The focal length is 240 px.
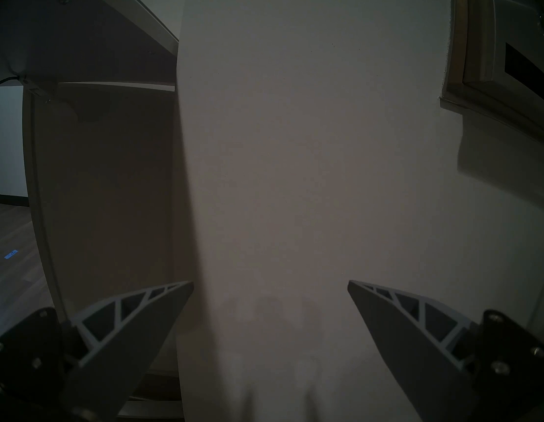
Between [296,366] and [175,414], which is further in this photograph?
[175,414]

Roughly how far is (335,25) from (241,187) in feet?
0.615

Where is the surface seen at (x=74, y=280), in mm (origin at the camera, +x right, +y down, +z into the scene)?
(-401, 137, 422)

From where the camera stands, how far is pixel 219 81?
220 millimetres

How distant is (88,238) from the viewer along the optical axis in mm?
406

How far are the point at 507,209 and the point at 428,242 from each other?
0.147 metres

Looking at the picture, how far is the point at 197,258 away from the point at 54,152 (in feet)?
1.188

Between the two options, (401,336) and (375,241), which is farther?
(375,241)

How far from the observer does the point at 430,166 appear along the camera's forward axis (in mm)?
259

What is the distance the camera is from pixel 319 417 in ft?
1.051

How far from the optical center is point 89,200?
39.0 centimetres

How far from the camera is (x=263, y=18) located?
21.1 centimetres

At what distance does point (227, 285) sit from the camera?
26.2 cm

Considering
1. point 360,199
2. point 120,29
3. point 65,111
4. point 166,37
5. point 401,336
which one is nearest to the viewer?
point 401,336

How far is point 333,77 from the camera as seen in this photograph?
229 mm

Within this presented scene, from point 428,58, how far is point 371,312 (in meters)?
0.283

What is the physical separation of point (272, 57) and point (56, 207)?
0.455 m

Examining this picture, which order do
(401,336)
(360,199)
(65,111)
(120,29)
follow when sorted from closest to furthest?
1. (401,336)
2. (120,29)
3. (360,199)
4. (65,111)

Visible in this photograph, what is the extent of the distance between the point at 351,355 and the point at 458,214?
232 mm

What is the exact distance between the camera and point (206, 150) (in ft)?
0.762

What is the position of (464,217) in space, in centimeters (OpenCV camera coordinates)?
(24.7, 0.7, 27.9)

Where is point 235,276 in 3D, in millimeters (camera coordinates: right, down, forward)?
(-40, 72, 261)
